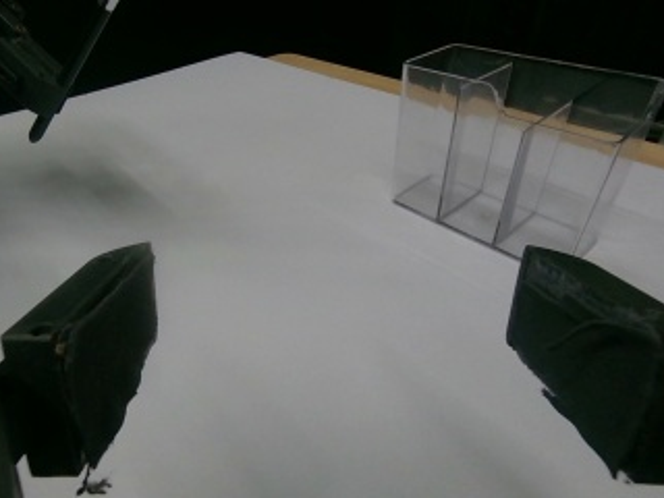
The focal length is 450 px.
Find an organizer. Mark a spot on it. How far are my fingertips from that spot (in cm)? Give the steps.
Where the fingertips would meet: at (323, 275), depth ~ 11.2 cm
Organizer: at (526, 127), depth ~ 24.3 cm
Ahead = object depth - fingertip depth = 24.3 - 11.2 = 13.1 cm
Right of the fingertips ~ 12.0 cm
Down from the fingertips ~ -7.2 cm
Distance = sqrt(ahead**2 + right**2 + down**2) = sqrt(13.1**2 + 12.0**2 + (-7.2)**2) = 19.2 cm
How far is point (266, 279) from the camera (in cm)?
28.0
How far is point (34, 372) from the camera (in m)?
0.06
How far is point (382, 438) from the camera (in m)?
0.19
